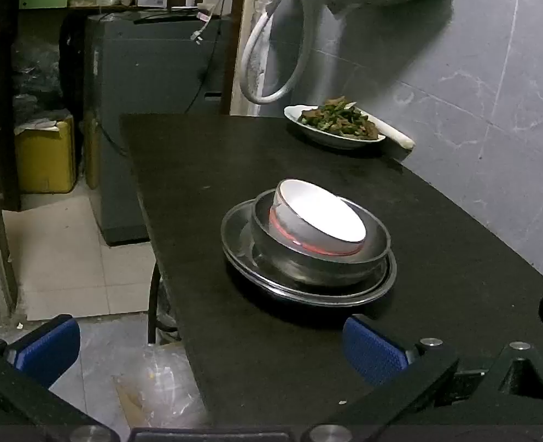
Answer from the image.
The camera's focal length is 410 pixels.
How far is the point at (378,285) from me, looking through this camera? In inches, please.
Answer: 13.6 inches.
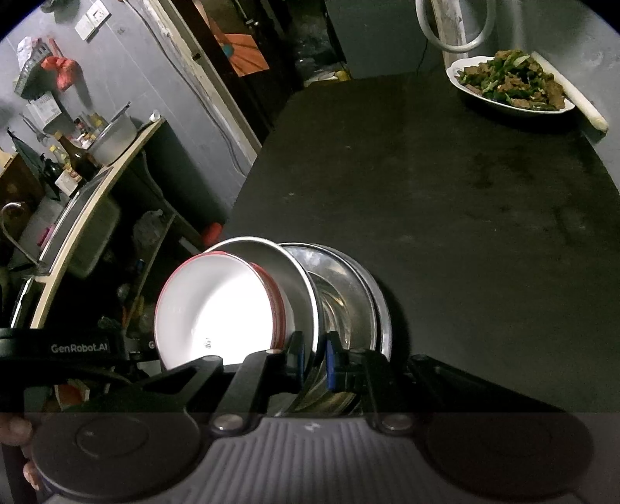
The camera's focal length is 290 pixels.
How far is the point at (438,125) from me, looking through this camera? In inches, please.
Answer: 12.2 inches.
